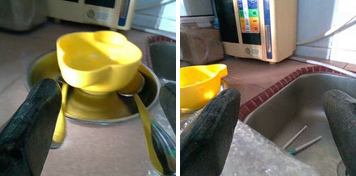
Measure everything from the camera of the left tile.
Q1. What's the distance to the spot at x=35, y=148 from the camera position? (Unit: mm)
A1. 69

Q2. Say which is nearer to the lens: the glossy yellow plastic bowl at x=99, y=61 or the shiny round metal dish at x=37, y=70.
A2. shiny round metal dish

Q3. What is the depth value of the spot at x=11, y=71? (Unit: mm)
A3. 241

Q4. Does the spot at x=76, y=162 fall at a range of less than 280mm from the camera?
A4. yes

